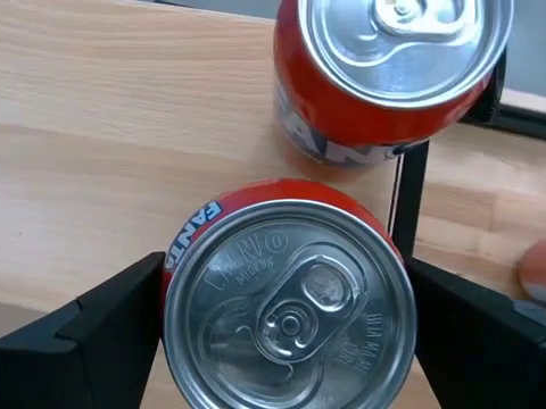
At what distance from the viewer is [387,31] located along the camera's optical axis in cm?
9.3

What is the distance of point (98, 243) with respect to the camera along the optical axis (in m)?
0.212

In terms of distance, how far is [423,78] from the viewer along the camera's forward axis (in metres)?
0.093

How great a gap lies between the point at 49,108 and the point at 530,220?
41.3 centimetres

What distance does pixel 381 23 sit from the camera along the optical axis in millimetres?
93

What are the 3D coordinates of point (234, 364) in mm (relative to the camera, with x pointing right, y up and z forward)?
(-8, -33, 76)

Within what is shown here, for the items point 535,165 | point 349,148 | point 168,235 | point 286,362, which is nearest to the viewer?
point 286,362

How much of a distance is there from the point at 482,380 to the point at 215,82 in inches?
7.69

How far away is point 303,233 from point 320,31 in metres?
0.053

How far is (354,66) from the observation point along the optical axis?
93mm

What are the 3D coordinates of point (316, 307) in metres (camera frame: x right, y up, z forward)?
(0.009, -0.021, 0.076)

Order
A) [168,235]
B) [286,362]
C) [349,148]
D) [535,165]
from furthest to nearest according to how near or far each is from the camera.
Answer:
[535,165], [168,235], [349,148], [286,362]

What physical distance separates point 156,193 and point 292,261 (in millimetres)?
157

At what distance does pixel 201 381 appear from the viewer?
0.075 meters

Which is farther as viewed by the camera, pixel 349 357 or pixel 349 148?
pixel 349 148

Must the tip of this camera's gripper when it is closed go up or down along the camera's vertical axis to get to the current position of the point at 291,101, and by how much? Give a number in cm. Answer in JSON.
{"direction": "up", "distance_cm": 5.0}

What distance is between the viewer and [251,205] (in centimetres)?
7.7

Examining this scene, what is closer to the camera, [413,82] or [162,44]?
[413,82]

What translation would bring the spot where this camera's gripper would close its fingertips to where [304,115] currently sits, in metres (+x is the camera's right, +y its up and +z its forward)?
(0.004, 0.045, 0.002)

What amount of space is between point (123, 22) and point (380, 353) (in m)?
0.232

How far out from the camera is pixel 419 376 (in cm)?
35.0

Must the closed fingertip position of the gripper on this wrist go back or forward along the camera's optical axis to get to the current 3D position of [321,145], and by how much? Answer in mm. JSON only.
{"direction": "forward", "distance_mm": 19}

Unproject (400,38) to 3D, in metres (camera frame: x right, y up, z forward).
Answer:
(0.032, 0.042, 0.093)

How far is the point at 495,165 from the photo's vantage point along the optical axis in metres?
0.364

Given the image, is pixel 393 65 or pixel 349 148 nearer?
pixel 393 65

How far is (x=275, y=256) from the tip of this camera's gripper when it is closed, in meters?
0.035

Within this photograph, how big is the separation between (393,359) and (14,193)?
0.756 ft
